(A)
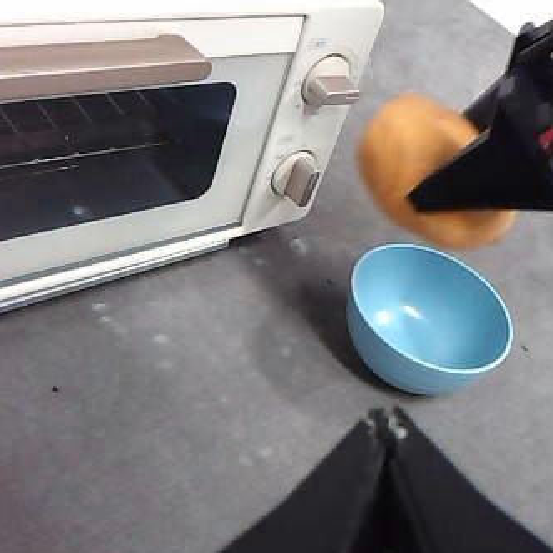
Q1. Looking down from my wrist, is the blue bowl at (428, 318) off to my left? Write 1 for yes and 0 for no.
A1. 0

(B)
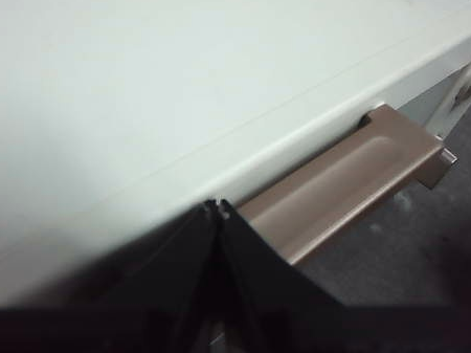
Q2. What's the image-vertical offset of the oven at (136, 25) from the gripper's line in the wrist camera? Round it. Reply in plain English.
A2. The vertical component of the oven at (136, 25)'s offset from the gripper axis, in the wrist image, is 0.04 m up.

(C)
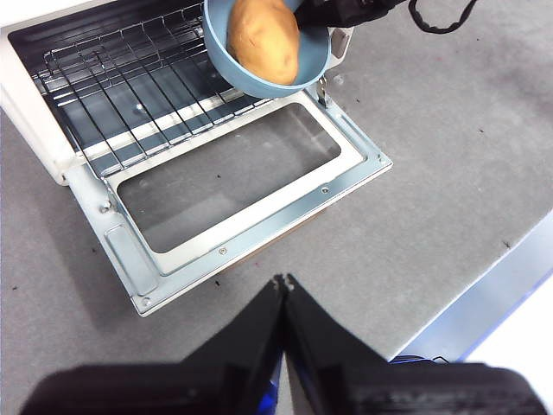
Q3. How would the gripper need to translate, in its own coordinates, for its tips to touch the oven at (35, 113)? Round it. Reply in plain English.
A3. Along the gripper's own axes, the oven at (35, 113) is offset from the fingertips by 0.19 m left, 0.03 m up and 0.20 m forward.

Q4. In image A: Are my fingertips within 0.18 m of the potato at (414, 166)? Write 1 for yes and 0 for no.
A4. 0

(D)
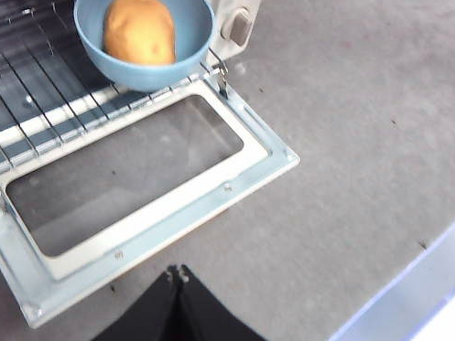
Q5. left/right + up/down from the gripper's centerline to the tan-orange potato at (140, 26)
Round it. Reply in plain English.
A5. The end effector points straight at the tan-orange potato at (140, 26) after shifting 0.03 m left and 0.08 m up.

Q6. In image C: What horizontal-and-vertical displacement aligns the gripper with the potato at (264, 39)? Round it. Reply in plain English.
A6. Pointing the fingers straight at the potato at (264, 39) calls for a shift of 0.02 m left and 0.09 m up.

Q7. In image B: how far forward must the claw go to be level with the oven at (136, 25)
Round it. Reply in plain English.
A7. Depth-wise, along the approach, the oven at (136, 25) lies in front of the fingers by 0.08 m.

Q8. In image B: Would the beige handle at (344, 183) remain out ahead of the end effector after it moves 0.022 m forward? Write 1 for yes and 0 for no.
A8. 1

